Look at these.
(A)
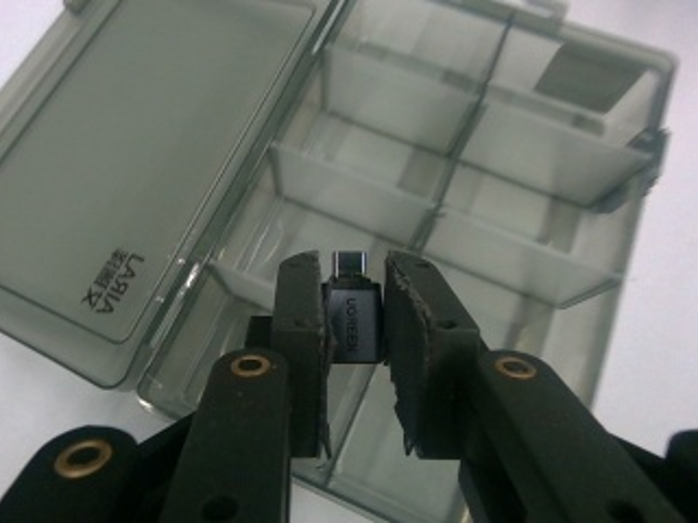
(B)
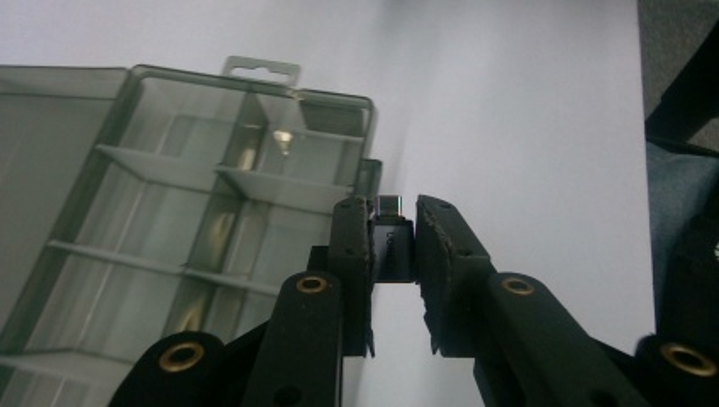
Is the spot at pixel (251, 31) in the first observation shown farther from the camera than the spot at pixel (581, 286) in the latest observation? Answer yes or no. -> yes
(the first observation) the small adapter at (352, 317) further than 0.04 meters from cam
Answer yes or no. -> yes
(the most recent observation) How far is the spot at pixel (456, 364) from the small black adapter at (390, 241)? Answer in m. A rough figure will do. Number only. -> 0.11
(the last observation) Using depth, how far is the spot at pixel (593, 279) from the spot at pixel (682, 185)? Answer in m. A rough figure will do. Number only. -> 0.15
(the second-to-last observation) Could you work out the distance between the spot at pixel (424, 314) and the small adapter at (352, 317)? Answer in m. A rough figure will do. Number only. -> 0.02
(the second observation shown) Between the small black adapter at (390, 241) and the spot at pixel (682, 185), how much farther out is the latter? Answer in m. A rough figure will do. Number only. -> 0.18
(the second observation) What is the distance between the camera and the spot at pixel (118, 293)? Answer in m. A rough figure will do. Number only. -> 0.19
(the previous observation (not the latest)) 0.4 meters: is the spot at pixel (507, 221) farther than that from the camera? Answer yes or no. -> no
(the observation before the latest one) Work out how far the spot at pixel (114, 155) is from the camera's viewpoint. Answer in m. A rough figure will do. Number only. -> 0.21
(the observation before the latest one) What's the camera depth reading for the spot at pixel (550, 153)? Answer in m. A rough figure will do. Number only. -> 0.19
